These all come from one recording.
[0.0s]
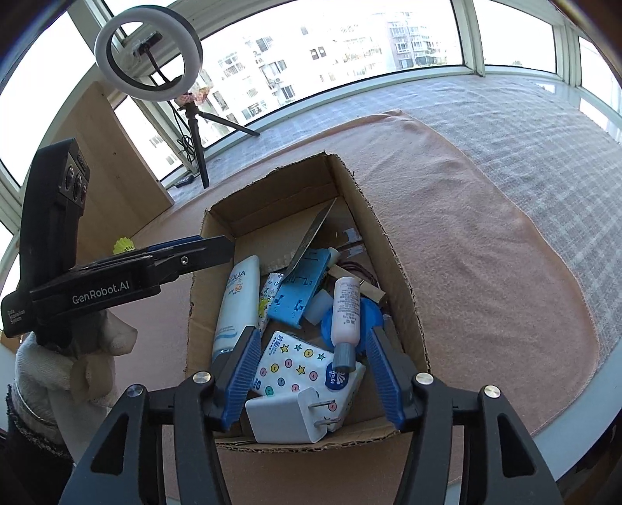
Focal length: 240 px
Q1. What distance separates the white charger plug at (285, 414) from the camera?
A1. Maybe 12.6cm.

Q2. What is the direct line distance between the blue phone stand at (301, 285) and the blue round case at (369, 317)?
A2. Roughly 7.1cm in a straight line.

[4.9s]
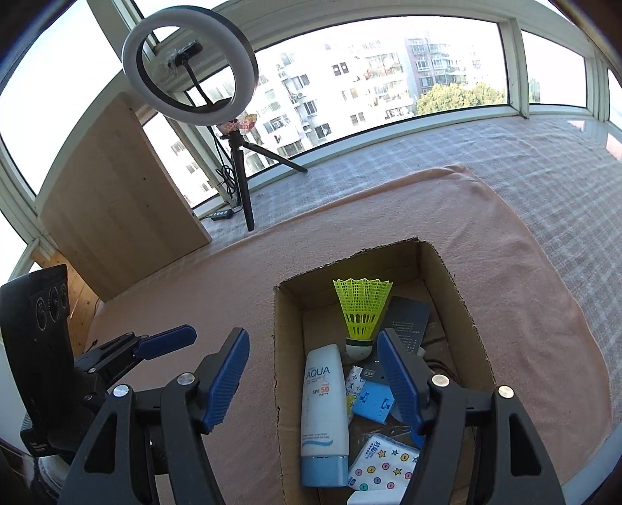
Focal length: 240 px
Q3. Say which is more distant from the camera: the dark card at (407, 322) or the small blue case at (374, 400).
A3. I think the dark card.

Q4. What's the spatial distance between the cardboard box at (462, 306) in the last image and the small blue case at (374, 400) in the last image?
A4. Close to 11.2cm.

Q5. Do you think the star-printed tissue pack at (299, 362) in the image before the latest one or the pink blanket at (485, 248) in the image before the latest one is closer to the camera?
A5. The star-printed tissue pack is closest.

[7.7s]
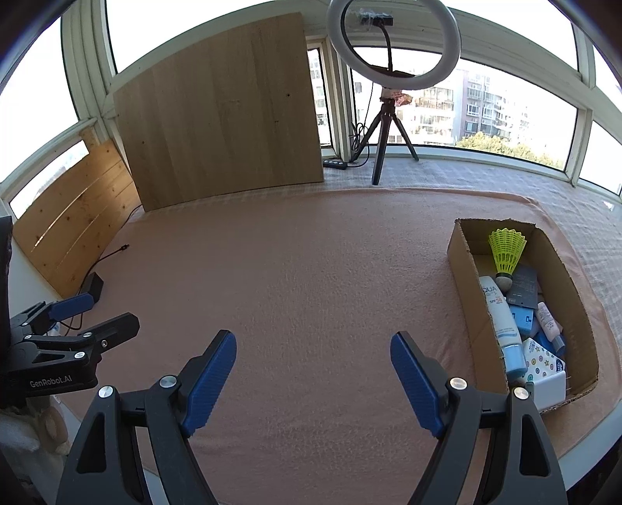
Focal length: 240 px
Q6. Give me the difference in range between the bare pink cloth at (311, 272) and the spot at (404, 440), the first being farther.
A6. Around 16.0cm, I think.

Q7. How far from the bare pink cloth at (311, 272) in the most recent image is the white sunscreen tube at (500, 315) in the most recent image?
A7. Best guess: 25.0cm.

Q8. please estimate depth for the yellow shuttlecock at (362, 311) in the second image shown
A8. I'd estimate 21.5cm.

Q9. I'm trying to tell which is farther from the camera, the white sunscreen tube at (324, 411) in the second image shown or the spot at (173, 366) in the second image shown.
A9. Looks like the spot at (173, 366) in the second image shown.

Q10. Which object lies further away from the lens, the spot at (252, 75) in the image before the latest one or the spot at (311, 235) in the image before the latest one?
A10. the spot at (311, 235) in the image before the latest one

